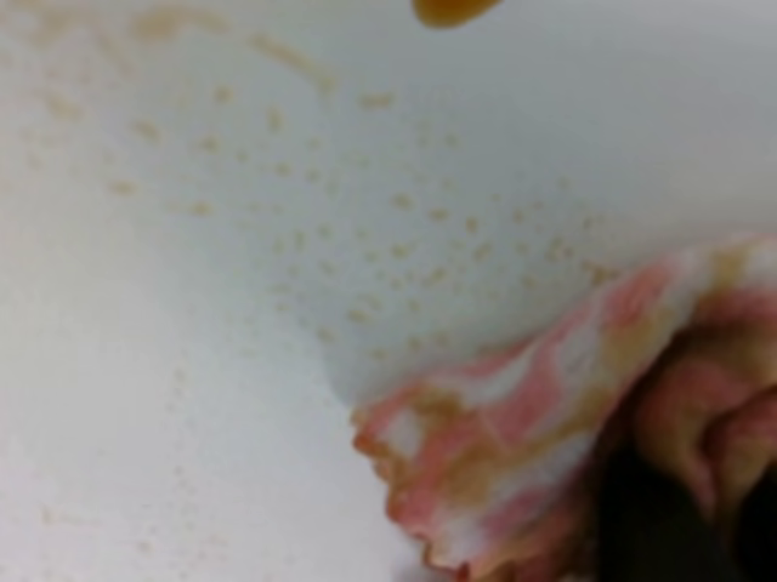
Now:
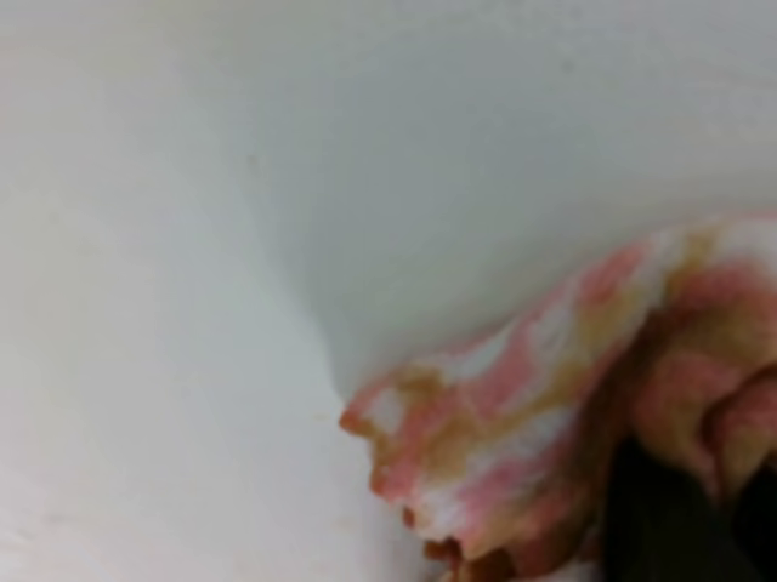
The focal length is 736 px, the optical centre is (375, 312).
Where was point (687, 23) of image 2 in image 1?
out of view
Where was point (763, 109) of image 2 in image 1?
out of view
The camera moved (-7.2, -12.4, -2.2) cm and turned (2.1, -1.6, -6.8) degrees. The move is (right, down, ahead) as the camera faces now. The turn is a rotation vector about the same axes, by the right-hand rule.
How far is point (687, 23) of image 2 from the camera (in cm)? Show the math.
In image 1: out of view, so can't triangulate
Depth ~ 12.1 cm
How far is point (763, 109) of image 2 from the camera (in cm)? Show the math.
In image 1: out of view, so can't triangulate
Depth ~ 12.3 cm
